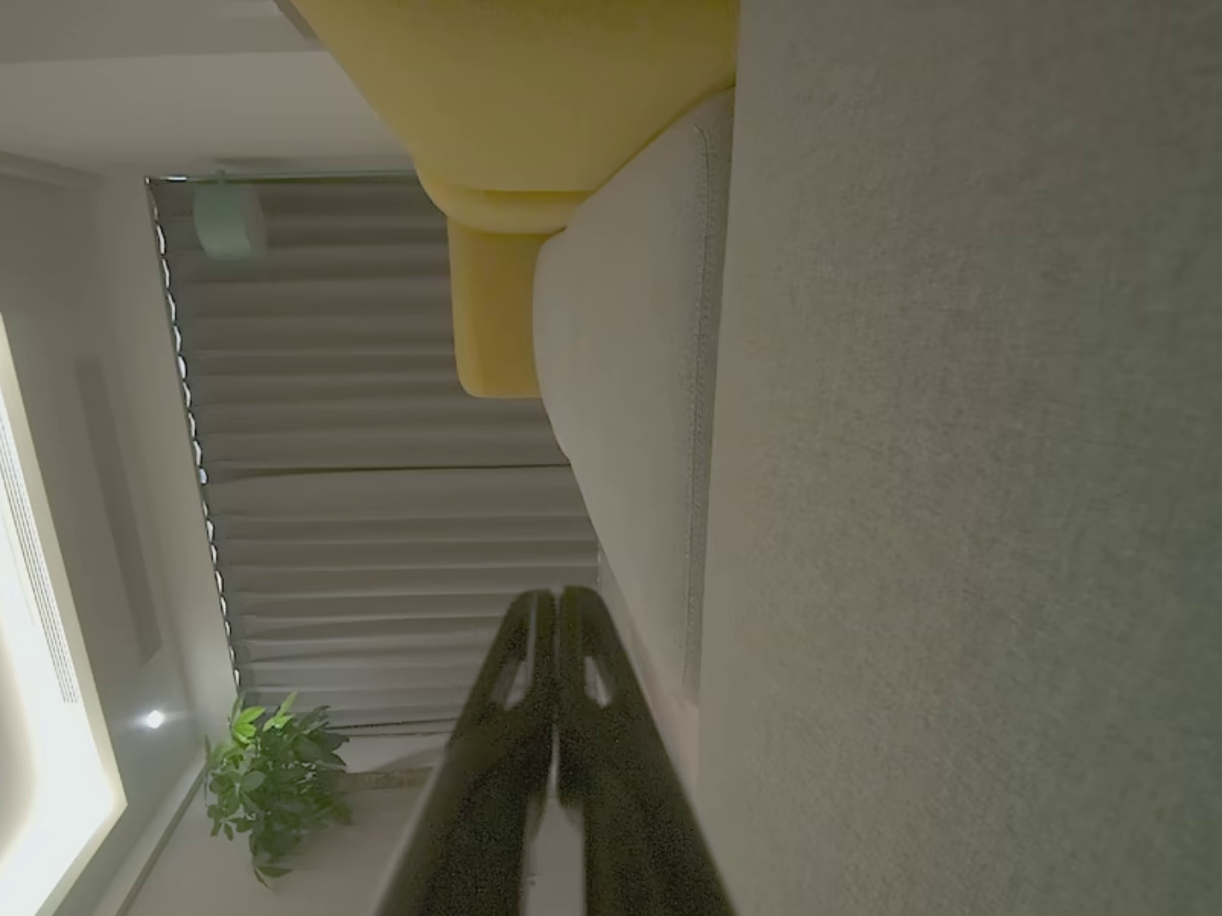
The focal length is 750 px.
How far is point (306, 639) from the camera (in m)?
4.26
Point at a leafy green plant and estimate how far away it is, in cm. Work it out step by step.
Position in the image: (276, 779)
Edge pixels: (272, 707), (282, 874)
Size in the image = sqrt((282 - 272)^2 + (874 - 707)^2) = 167 px
Actual size ≈ 78.8 cm
Depth = focal length * actual size / size in the image = 750 * 78.8 / 167 = 353.9 cm
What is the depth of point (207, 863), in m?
3.51
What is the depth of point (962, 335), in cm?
18.2
